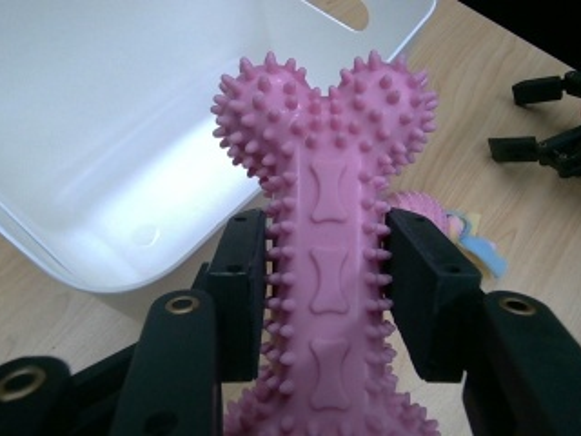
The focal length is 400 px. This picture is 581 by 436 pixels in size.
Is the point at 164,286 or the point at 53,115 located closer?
the point at 164,286

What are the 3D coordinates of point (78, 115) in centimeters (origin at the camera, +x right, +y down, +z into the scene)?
(-15.5, -7.5, 28.6)

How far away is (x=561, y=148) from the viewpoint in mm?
313

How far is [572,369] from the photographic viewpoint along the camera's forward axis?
0.052 metres

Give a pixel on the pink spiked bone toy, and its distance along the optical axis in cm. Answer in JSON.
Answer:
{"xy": [329, 226], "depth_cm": 8.0}

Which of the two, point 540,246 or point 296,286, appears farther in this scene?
point 540,246

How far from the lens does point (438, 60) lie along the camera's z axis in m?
0.417

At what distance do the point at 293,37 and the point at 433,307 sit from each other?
0.314 meters

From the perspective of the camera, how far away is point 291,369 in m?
0.073

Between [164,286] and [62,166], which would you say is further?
[62,166]

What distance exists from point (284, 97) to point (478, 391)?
0.068 meters

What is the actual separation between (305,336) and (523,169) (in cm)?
36.8

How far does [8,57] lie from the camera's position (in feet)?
0.734

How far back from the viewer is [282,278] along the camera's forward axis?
0.078 m

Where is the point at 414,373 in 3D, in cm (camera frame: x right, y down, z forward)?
(8.8, 11.0, 28.0)

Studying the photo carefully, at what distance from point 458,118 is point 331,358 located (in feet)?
1.215

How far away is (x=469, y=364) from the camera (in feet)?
0.233

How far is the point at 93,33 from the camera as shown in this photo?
0.260 metres
